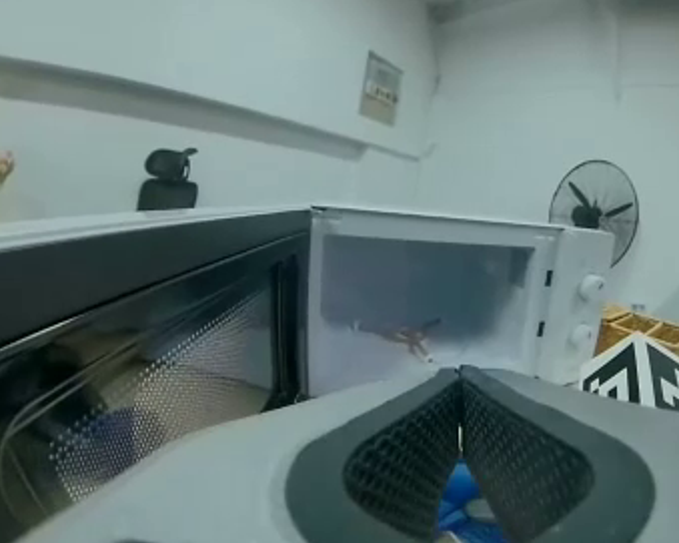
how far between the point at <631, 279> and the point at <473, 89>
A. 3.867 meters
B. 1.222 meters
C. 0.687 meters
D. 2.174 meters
D. 2.174 meters
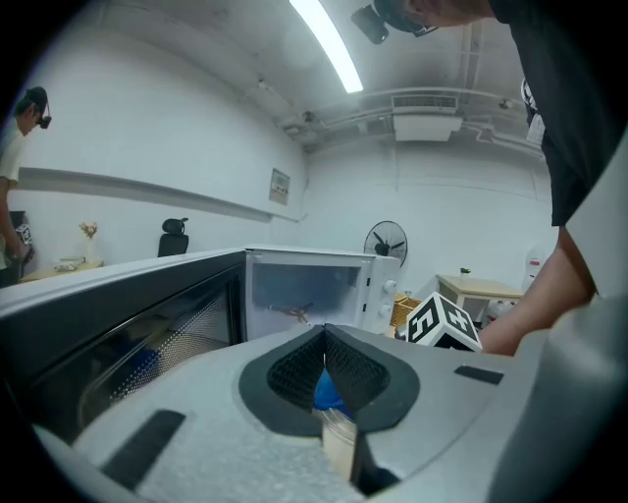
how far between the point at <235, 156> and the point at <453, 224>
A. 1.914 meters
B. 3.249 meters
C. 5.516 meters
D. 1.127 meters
B. 3.249 meters
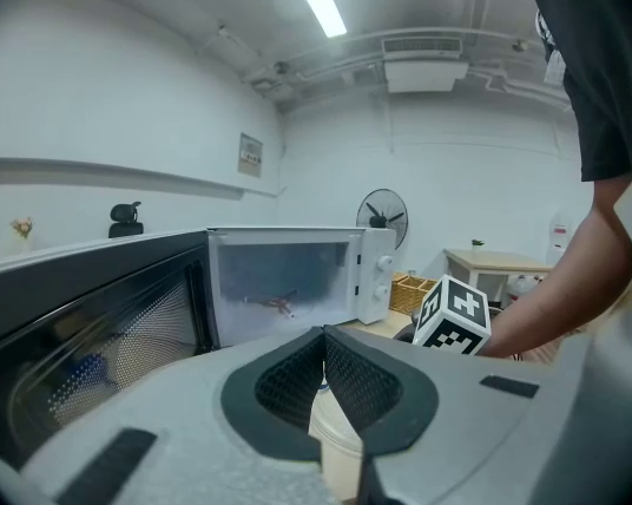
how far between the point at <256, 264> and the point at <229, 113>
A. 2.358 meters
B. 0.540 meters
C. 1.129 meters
A. 2.358 meters
